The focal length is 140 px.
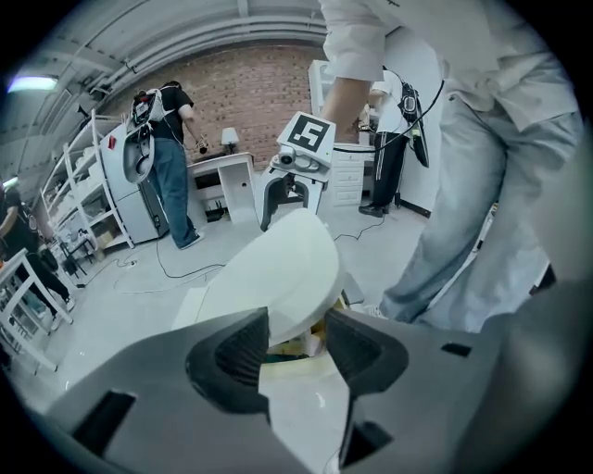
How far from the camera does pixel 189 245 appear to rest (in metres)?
1.18

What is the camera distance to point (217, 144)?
1520 mm

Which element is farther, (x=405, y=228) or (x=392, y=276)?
(x=405, y=228)

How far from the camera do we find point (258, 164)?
1.78m

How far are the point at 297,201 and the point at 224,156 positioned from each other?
119.0cm

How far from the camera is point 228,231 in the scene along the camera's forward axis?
137.8cm

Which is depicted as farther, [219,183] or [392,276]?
[219,183]

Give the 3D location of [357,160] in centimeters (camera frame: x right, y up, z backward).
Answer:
(69.6, 86.9, -134.4)

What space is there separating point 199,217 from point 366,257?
1.95 m

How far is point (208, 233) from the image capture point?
138.8 centimetres

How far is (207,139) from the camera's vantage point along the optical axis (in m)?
1.45

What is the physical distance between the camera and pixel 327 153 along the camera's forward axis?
187 mm

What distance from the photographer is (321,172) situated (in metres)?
0.21

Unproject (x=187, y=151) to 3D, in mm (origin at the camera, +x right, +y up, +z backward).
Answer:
(-1463, 1209, -1449)

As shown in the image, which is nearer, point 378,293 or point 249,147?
point 378,293

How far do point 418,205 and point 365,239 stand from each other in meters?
1.14

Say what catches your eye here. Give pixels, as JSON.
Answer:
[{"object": "lid", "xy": [283, 269]}]

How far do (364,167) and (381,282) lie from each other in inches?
77.06
